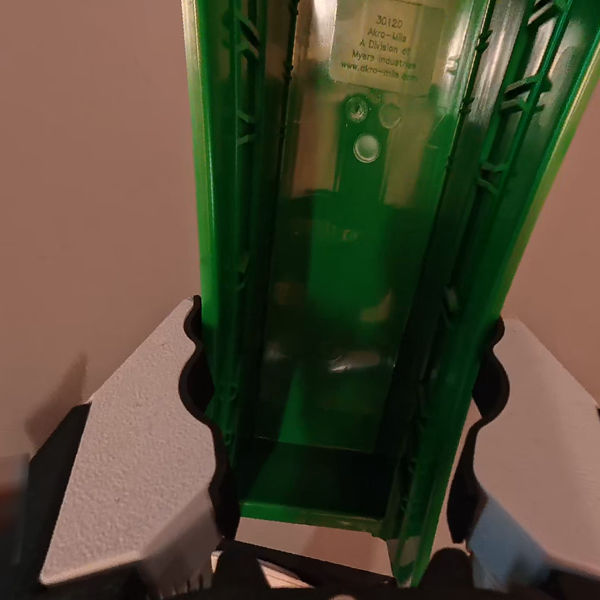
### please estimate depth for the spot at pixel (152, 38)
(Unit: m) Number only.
0.268

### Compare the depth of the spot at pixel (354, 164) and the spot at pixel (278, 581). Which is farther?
spot at pixel (278, 581)

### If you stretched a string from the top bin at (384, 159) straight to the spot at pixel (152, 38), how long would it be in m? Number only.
0.175

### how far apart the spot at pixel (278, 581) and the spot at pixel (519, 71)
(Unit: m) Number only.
0.511

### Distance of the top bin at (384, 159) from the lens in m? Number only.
0.181

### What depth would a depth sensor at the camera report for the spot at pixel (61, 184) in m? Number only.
0.313

